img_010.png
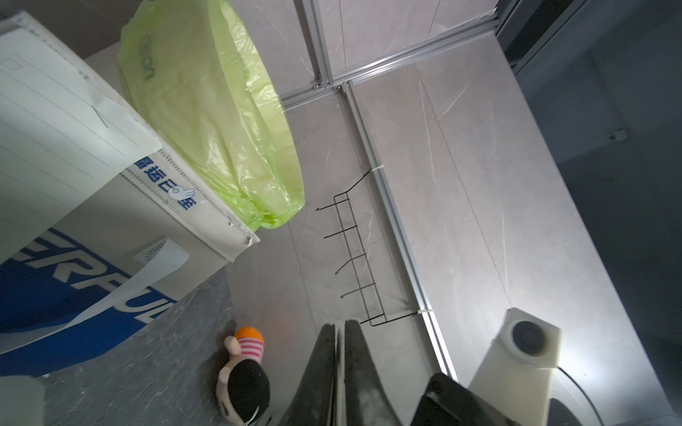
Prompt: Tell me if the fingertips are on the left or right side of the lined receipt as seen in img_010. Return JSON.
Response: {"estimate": "right"}

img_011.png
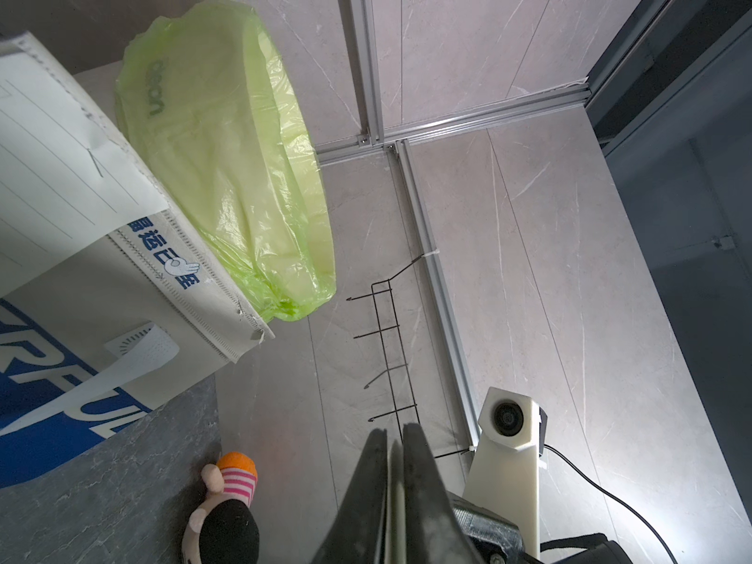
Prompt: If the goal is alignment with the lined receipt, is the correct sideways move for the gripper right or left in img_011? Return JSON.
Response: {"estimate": "left"}

